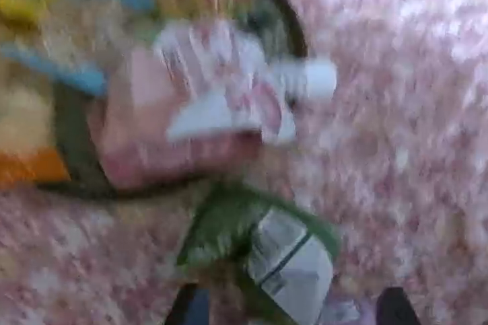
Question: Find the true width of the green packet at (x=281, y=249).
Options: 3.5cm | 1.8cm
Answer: 3.5cm

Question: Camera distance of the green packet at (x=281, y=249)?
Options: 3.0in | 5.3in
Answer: 5.3in

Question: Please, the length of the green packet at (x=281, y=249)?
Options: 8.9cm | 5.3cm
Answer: 5.3cm

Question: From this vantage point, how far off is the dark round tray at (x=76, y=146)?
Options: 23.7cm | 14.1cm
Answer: 14.1cm

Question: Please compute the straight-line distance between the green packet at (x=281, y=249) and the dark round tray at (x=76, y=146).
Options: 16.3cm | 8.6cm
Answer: 8.6cm

